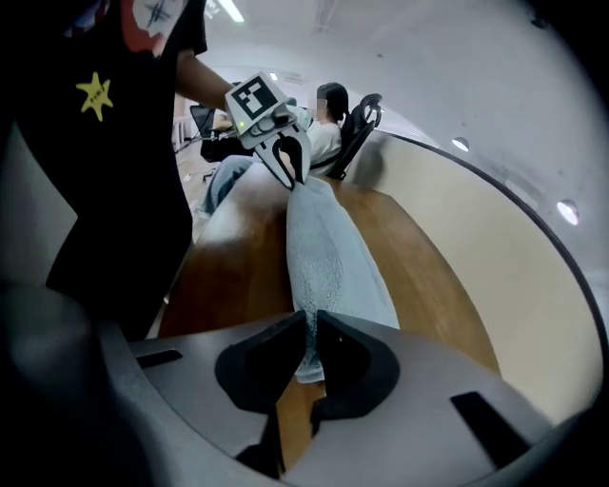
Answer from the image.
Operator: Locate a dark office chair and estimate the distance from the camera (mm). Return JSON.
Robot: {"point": [362, 125], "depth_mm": 529}
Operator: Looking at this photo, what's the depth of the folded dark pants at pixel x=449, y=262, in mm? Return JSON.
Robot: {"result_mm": null}
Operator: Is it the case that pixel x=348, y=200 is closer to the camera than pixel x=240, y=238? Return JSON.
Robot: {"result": false}
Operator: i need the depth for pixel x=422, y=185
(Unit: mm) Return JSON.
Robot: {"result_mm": 430}
